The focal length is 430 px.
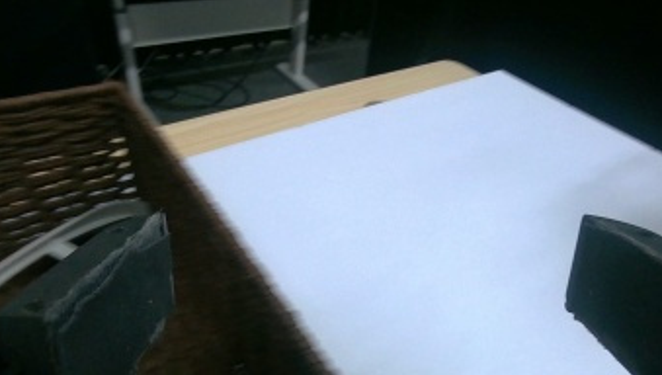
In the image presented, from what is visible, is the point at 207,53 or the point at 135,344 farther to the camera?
the point at 207,53

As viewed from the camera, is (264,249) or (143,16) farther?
(143,16)

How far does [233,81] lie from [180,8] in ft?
1.509

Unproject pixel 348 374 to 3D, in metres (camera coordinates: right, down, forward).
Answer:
(0.011, 0.123, 0.275)

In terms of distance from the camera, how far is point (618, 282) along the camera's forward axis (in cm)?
7.8

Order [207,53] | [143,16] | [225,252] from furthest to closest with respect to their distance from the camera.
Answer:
[207,53]
[143,16]
[225,252]

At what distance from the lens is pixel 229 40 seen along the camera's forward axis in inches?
89.72

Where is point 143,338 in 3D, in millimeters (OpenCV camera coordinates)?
(-35, 28, 77)

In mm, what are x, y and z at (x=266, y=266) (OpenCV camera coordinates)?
(-51, 63, 334)

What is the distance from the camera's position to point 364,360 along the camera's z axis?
0.932 ft

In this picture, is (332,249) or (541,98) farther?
(541,98)

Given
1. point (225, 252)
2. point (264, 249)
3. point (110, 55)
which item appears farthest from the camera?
point (110, 55)

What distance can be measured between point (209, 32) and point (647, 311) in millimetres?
1927

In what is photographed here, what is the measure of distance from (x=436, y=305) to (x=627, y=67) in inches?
30.99

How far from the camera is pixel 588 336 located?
320mm

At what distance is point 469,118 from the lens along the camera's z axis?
1.806 feet

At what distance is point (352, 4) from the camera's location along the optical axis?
254.4cm

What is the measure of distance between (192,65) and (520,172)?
2000 mm

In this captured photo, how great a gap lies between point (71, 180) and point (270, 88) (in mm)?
1836

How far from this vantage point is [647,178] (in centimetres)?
49.6

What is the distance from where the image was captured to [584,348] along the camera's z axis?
1.023 ft

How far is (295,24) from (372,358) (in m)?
1.852

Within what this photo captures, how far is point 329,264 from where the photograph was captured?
1.124 ft
